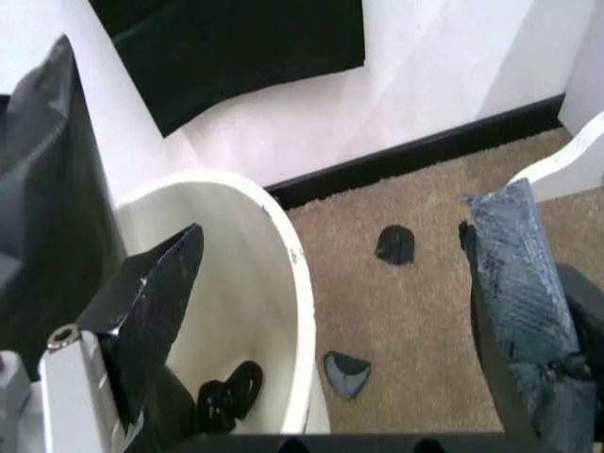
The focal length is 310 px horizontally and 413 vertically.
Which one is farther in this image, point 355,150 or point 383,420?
point 355,150

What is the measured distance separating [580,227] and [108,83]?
2.361ft

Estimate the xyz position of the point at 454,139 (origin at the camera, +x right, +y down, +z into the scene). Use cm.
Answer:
(28.4, -12.2, 55.7)

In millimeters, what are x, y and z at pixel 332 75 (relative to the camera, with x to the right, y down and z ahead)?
(51, -171, 461)

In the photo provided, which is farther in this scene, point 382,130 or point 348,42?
point 382,130

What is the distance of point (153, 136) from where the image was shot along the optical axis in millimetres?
495

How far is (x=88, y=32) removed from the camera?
1.286 feet

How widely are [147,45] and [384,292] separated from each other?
0.42 meters

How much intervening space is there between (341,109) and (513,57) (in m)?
0.27

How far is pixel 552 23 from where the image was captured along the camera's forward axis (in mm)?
438

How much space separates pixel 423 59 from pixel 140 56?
0.39m

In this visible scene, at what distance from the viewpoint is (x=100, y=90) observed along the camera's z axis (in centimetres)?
43.9

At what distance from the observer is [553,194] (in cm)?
49.1

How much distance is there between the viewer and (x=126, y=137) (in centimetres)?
48.9

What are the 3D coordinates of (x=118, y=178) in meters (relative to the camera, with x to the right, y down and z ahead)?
(-0.319, -0.065, 0.538)

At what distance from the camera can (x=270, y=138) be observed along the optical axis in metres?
0.52

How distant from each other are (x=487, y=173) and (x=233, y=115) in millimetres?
453

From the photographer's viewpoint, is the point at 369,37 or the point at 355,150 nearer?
the point at 369,37

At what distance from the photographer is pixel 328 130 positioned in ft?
1.71

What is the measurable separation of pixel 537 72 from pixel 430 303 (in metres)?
0.33

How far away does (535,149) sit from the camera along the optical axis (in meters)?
0.55
